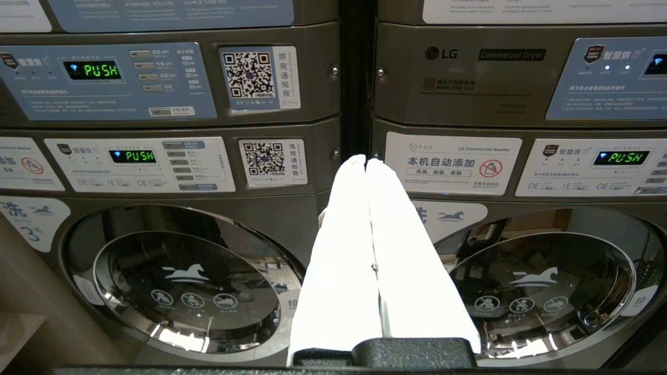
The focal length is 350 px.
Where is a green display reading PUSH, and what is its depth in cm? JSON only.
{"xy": [82, 69], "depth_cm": 46.5}
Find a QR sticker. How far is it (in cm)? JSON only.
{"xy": [248, 71], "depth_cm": 46.3}
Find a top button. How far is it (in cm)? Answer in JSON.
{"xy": [142, 53], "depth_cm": 44.7}
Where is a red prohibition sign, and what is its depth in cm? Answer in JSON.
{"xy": [492, 165], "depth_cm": 52.9}
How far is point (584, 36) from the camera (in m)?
0.402
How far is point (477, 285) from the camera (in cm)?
73.9
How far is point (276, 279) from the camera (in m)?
0.749
